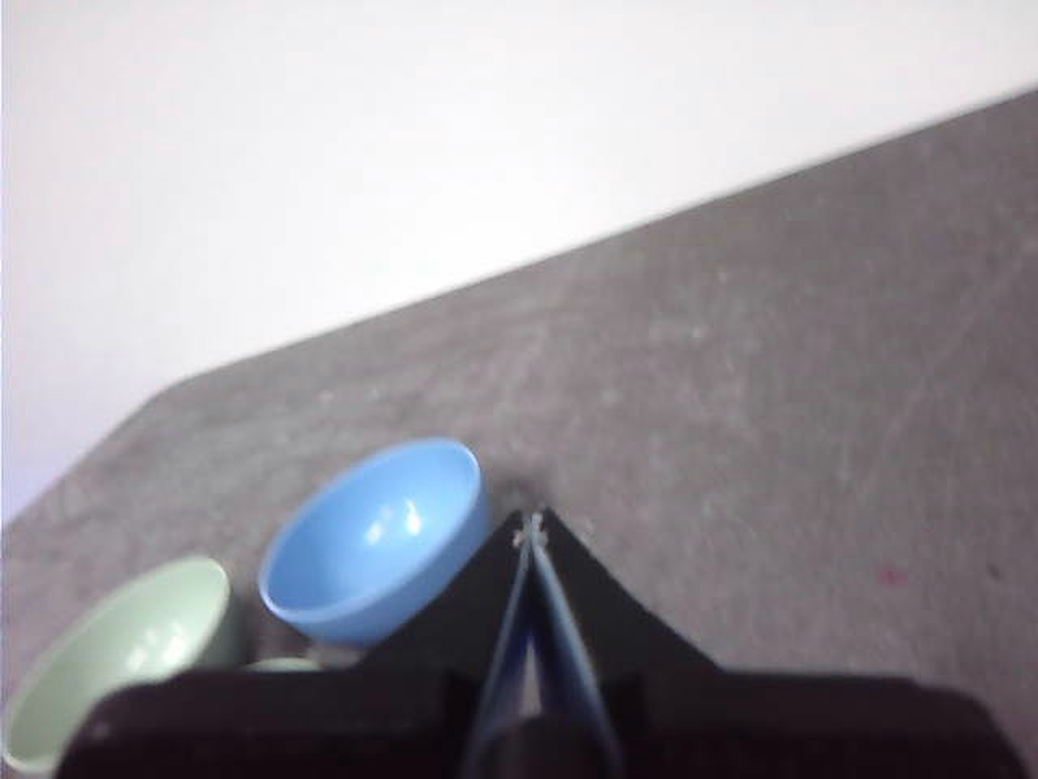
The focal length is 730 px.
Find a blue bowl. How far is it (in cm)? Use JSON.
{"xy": [372, 544], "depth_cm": 46.3}
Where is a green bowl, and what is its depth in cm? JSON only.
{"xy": [122, 659], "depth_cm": 46.3}
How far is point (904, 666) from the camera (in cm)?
26.9
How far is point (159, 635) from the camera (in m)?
0.470
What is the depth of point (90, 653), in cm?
45.6
